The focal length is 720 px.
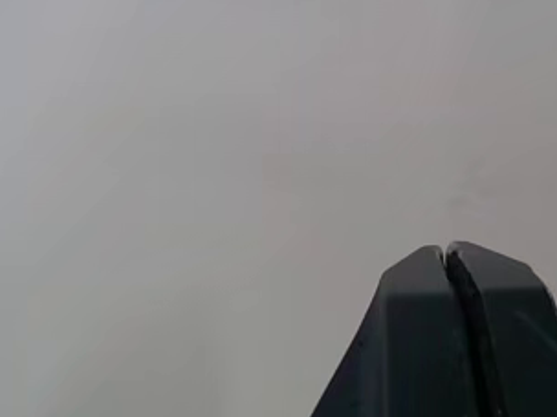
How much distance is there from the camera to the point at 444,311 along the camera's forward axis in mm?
72

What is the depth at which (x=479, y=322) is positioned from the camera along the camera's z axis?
7.1 cm

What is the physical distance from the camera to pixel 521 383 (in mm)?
64

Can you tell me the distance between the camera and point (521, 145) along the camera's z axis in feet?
0.71
